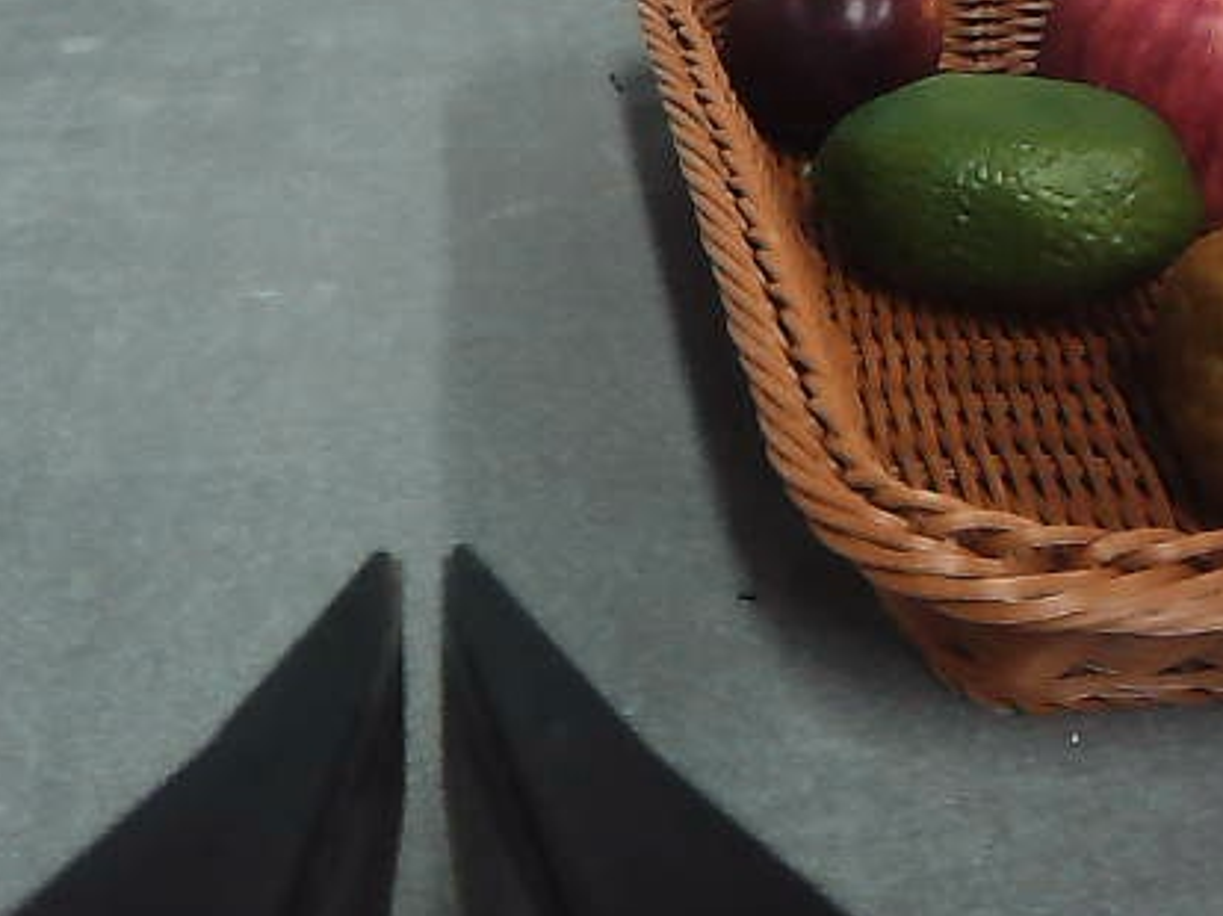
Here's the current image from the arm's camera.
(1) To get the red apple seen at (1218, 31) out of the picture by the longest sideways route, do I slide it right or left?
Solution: left
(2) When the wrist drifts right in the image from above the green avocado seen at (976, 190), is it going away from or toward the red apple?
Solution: toward
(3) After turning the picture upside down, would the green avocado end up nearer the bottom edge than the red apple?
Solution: no
